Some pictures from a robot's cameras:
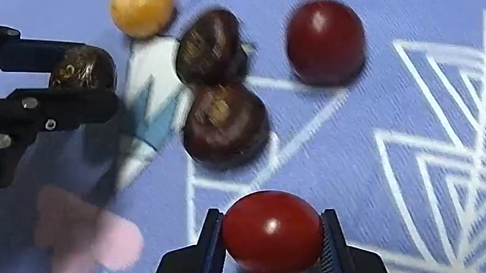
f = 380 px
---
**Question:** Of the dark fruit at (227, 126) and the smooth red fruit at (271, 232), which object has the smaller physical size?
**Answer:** The smooth red fruit.

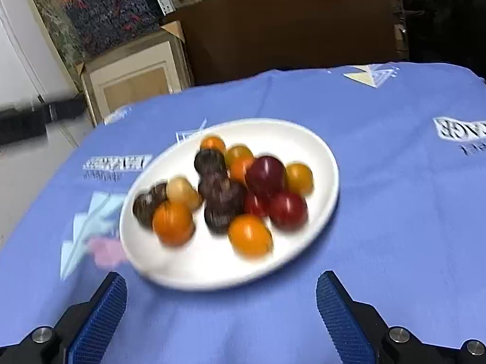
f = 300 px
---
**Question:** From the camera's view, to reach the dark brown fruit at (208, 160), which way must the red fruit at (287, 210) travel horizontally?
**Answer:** Left.

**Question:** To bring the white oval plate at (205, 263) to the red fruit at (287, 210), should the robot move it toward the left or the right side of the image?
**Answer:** Right.

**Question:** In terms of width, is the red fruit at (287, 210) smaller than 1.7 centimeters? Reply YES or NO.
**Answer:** NO.

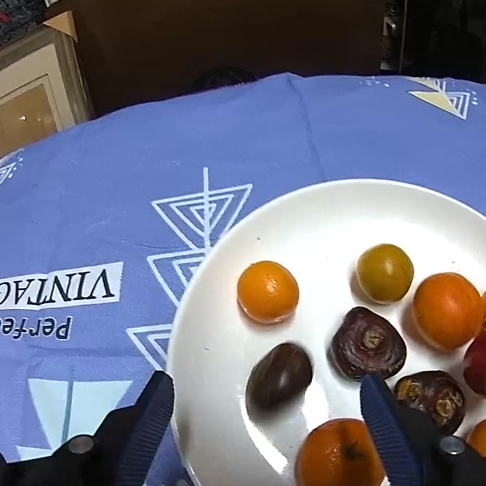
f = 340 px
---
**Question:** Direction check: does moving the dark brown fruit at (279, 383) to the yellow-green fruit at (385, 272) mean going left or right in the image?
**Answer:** Right.

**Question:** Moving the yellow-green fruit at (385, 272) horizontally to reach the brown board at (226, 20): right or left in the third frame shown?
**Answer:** Left.

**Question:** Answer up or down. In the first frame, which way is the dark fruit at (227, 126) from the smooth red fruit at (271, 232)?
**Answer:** Up.

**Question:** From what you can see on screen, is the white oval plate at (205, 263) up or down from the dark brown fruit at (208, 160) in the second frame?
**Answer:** Down.

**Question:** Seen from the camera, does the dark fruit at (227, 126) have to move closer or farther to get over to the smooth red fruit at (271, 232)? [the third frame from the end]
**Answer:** Closer.

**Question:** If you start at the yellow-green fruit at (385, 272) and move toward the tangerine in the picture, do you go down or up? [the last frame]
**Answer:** Down.

